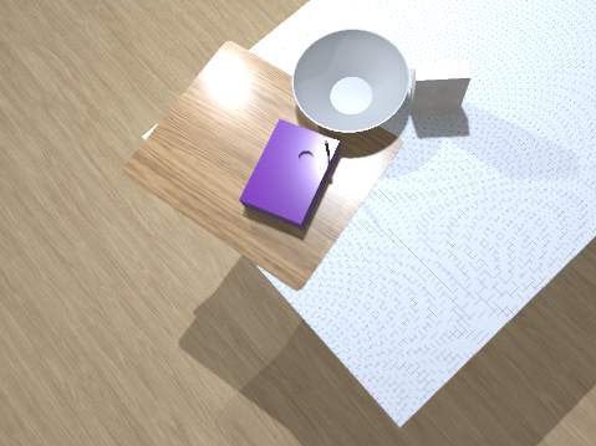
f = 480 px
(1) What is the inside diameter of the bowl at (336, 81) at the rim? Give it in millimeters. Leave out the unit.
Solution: 244
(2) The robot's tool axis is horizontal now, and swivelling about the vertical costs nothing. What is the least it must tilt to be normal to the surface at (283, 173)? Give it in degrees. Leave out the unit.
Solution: 90
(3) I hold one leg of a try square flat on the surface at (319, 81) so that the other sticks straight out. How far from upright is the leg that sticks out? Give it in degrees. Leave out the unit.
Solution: 37
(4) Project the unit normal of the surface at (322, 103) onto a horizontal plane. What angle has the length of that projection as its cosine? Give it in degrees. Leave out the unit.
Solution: 54
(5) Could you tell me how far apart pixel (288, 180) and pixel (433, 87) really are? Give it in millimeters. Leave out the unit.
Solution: 348
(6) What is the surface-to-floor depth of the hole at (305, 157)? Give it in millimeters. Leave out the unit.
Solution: 8
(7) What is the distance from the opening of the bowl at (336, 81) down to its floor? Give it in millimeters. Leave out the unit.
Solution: 63
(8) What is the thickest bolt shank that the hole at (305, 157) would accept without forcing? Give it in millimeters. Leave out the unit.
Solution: 32
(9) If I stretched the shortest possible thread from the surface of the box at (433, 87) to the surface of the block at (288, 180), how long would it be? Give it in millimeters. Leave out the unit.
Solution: 173
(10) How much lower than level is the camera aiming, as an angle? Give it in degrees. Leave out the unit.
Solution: 71
